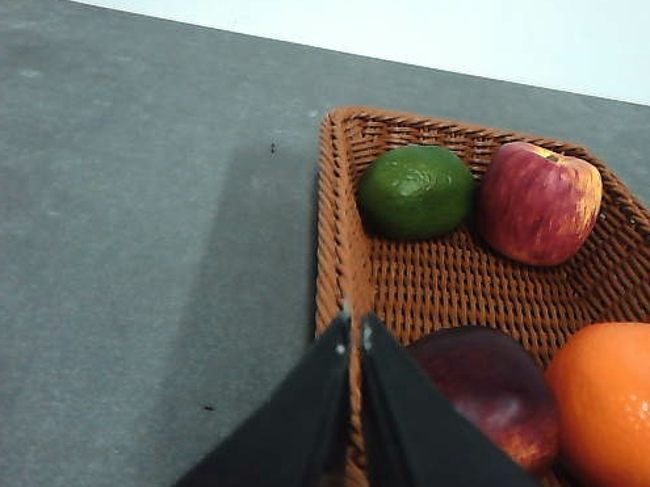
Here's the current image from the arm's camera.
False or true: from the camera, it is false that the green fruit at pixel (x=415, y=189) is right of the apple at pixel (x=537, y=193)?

true

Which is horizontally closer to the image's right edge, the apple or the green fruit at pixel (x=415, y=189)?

the apple

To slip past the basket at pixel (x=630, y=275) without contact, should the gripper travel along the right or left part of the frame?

left

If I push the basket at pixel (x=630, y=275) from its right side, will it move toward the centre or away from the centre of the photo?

toward the centre

